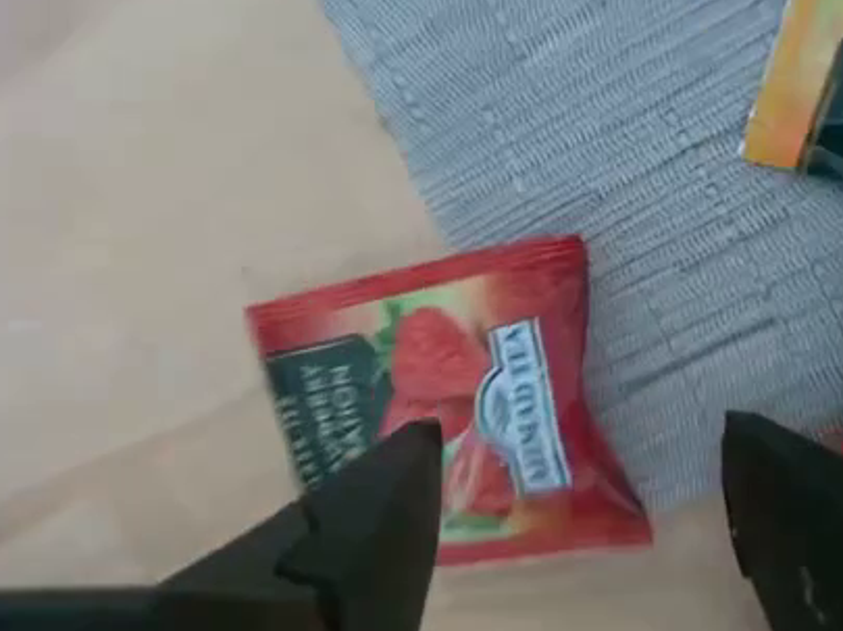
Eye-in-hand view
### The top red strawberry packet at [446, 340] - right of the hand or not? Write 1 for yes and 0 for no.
0

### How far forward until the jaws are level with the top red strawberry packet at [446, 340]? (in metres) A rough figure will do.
0.04 metres.

